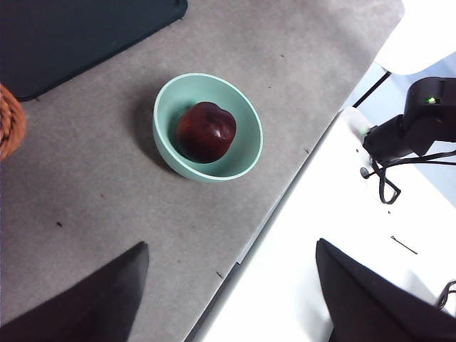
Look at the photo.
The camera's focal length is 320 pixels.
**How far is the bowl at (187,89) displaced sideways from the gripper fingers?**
Left by 2.0 inches

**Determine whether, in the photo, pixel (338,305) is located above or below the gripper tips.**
Below

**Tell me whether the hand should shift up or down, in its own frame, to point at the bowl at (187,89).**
Up

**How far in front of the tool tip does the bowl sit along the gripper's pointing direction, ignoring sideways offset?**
10.1 inches

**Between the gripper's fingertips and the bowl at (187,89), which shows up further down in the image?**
The gripper's fingertips

